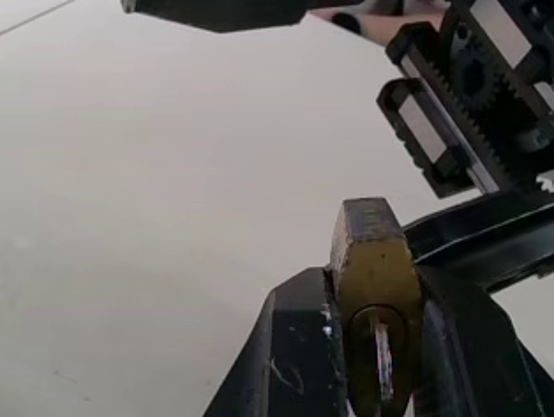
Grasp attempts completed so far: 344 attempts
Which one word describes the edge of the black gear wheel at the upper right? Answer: Toothed
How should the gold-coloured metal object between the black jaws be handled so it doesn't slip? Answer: Keep a firm, even grip on its opposite sides while moving it.
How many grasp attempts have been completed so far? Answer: So far, 344 grasp attempts have been completed.
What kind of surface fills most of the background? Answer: A plain, pale off-white surface
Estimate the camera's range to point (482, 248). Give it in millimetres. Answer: Around 123 millimeters
